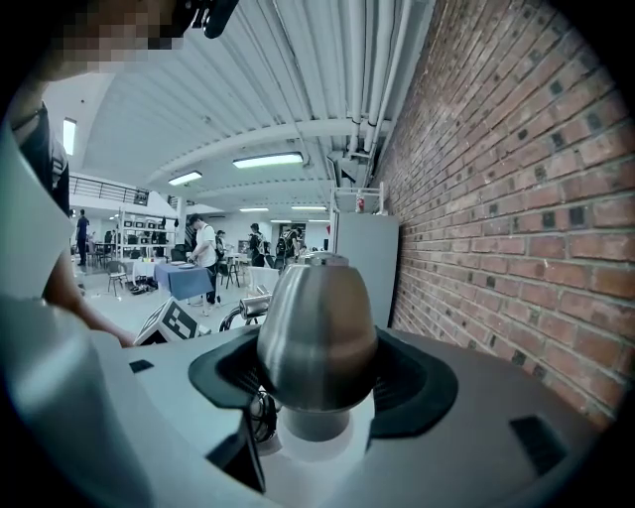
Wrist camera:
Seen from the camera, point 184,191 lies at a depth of 3.69 meters.
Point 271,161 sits 2.07 meters from the camera.
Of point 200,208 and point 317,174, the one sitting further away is point 200,208.
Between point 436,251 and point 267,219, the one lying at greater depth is point 267,219.
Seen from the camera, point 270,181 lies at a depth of 3.68 meters.
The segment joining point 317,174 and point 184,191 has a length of 4.38 meters.
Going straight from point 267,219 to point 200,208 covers 2.69 meters.
